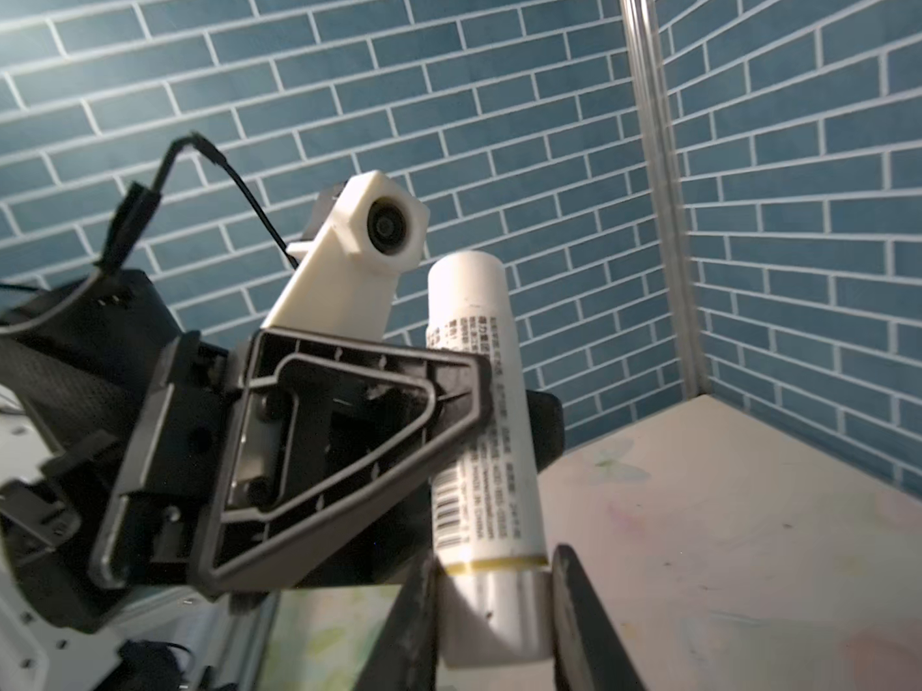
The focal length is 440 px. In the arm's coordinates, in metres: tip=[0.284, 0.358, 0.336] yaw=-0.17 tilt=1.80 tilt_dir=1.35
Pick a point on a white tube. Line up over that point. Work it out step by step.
White tube: pixel (511, 473)
Going straight down, the gripper lands at: (484, 571)
Gap right in the picture ≈ 0.010 m
Gap up in the picture ≈ 0.008 m
Picture right, in the arm's axes = (cos(yaw), sin(yaw)) = (cos(-0.17), sin(-0.17)) = (0.986, -0.169)
Picture up, in the arm's axes = (-sin(yaw), cos(yaw)) = (0.169, 0.986)
Move = gap right × picture right + gap up × picture up = 0.010 × (0.986, -0.169) + 0.008 × (0.169, 0.986) = (0.011, 0.006) m
New position = tip + move = (0.284, 0.358) + (0.011, 0.006) = (0.295, 0.364) m
Distance to move = √(0.011² + 0.006²) = 0.013 m
Lined up to begin with (within 0.02 m)? 0.013 < 0.02, so yes
